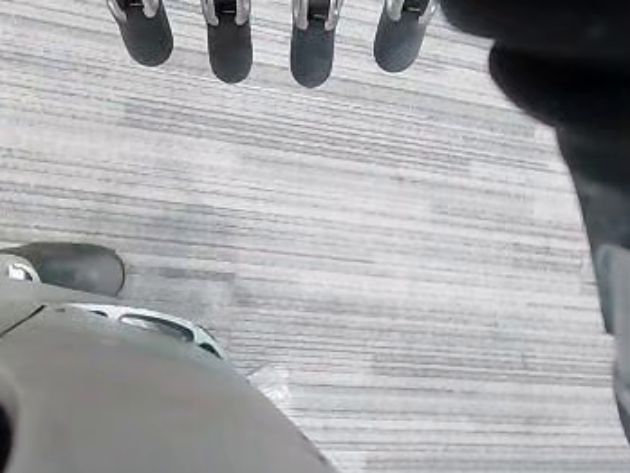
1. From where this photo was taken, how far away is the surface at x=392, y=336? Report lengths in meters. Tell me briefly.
Around 0.669m.
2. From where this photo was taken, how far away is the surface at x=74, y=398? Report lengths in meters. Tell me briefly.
Around 0.115m.
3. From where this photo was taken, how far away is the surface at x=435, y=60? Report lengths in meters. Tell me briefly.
Around 0.678m.
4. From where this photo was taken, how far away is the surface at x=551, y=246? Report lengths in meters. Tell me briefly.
Around 0.755m.
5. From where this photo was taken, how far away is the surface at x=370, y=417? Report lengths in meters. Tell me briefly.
Around 0.663m.
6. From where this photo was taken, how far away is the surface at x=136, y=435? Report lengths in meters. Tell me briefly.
Around 0.107m.
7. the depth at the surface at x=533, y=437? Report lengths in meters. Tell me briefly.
That's 0.745m.
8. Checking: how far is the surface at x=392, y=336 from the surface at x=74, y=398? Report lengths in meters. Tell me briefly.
Roughly 0.579m in a straight line.
